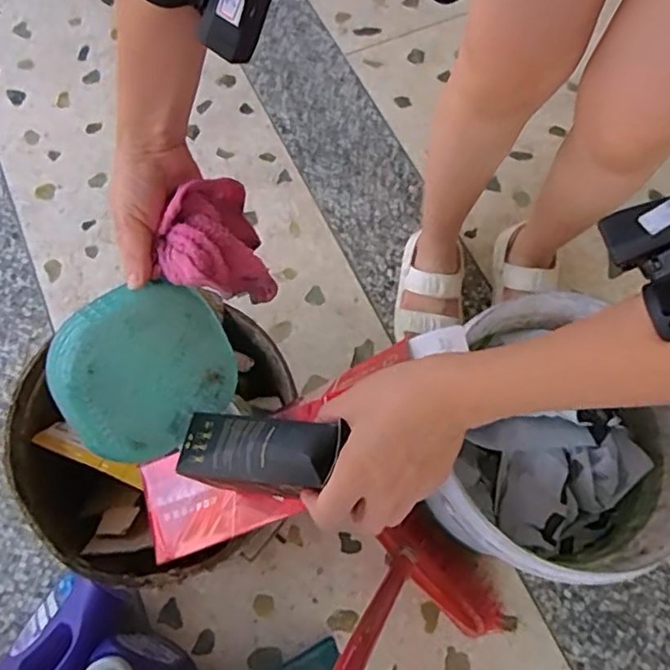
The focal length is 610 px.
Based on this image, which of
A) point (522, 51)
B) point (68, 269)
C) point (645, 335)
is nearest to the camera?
point (645, 335)

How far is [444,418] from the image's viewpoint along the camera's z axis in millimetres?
374

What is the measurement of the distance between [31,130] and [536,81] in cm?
96.9

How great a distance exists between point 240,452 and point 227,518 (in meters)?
0.099

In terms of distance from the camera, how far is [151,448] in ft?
1.590

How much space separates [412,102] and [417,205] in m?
0.246

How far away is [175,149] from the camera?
472 mm

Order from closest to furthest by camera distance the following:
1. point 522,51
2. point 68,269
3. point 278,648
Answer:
point 522,51
point 278,648
point 68,269

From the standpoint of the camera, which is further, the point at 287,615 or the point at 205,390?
the point at 287,615

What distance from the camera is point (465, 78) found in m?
0.626

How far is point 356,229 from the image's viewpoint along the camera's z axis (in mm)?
1081

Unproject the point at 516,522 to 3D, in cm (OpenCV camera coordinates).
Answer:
(19.6, 20.1, 67.9)

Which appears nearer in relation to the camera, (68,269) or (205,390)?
(205,390)

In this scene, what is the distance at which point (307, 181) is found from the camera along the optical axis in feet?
3.652

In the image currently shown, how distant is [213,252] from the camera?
0.459 metres

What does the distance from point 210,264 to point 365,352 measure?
0.563 m

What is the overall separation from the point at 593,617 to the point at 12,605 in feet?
2.651

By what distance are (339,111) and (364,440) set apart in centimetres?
94.3

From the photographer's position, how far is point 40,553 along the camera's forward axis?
0.885 m

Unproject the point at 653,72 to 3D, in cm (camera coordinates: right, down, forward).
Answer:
(29.3, -24.3, 55.3)

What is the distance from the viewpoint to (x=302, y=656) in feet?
2.766

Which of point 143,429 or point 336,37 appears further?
point 336,37

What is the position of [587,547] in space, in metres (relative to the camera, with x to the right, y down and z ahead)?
(0.297, 0.248, 0.743)
